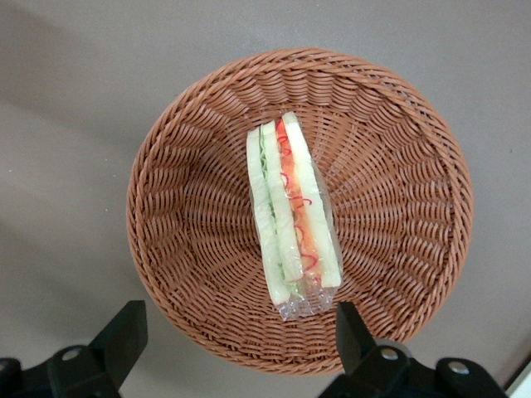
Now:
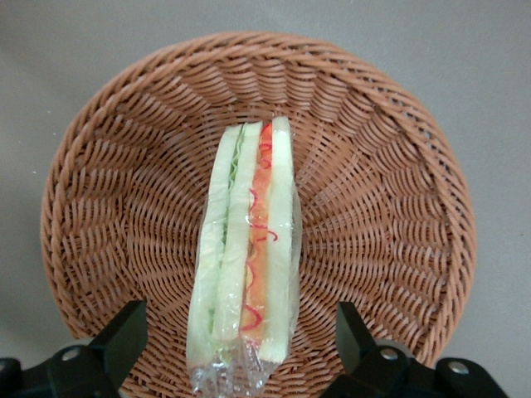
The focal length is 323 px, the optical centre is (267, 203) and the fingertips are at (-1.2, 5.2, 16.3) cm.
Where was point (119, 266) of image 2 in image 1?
[191, 265]
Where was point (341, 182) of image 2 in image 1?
[348, 150]
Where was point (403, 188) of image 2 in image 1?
[400, 141]
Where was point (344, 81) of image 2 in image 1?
[329, 72]
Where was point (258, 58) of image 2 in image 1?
[260, 74]
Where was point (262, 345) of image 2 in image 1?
[322, 276]
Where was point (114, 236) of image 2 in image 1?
[181, 242]
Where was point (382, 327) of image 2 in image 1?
[415, 257]
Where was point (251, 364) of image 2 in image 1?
[318, 290]
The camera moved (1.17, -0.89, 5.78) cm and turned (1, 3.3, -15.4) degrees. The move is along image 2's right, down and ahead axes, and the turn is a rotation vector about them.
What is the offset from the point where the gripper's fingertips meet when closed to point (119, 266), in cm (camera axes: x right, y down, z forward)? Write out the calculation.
Match in image 1: (191, 265)
Lens distortion: small
Corrected for the turn = (191, 265) rotated by (-1, -3.3, 15.4) degrees = (156, 246)
Disparity in x = 156 − 119 = 37 px
Pixels from centre = 156 − 267 = -111 px
Depth = (focal length × move right − pixels from centre × move ahead) ÷ disparity = (323 × 1.17 − (-111) × 5.78) ÷ 37 = (377.91 − (-641.58)) ÷ 37 = 1019.49 ÷ 37 = 27.6 cm
Right of the camera = (x − centre x) × depth ÷ focal length = (119 − 267) × 27.6 ÷ 323 = -12.6 cm
Down from the camera = (y − centre y) × depth ÷ focal length = (266 − 203) × 27.6 ÷ 323 = 5.4 cm
From the fingertips = (right, down, depth) − fingertips = (-12.6, 5.4, 27.6) − (-1.2, 5.2, 16.3) = (-11.4, 0.2, 11.3) cm
Would closing now pinch that exact spot? no
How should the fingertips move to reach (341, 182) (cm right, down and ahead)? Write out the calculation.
Match in image 1: (348, 150)
Lens distortion: small
Corrected for the turn = (348, 150) rotated by (-1, -3.3, 15.4) degrees = (339, 177)
Disparity in y = 177 − 182 = -5 px, too small to triangulate
Depth ≈ 24.2 cm
Right of the camera = (x − centre x) × depth ÷ focal length = (341 − 267) × 24.2 ÷ 323 = 5.5 cm
Down from the camera = (y − centre y) × depth ÷ focal length = (182 − 203) × 24.2 ÷ 323 = -1.6 cm
From the fingertips = (right, down, depth) − fingertips = (5.5, -1.6, 24.2) − (-1.2, 5.2, 16.3) = (6.7, -6.8, 7.9) cm
Would closing now pinch that exact spot? no
